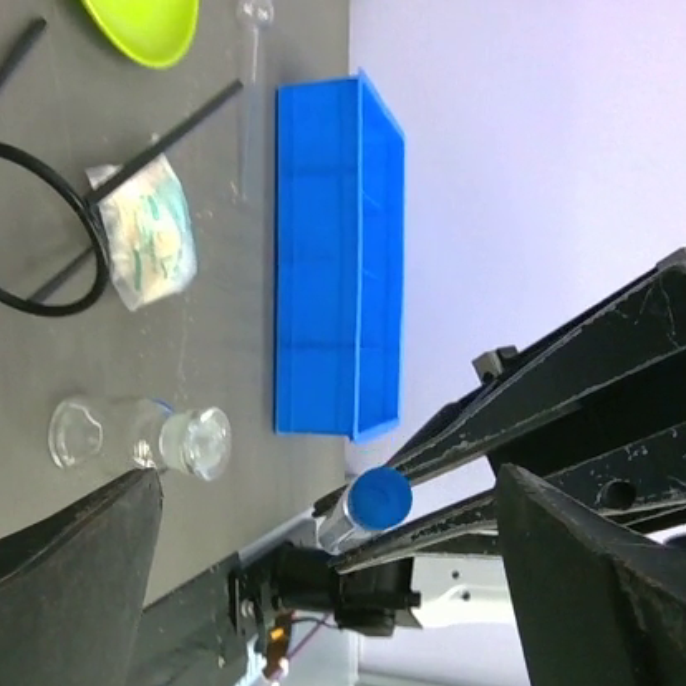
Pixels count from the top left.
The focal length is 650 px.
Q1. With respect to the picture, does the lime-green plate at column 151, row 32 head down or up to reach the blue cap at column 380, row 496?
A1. Down.

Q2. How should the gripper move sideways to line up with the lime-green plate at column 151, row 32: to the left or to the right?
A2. Left.

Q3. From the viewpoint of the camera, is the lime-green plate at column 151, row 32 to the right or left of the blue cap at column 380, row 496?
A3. Left.

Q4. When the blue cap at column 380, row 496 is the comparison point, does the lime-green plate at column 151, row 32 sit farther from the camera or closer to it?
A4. Farther.

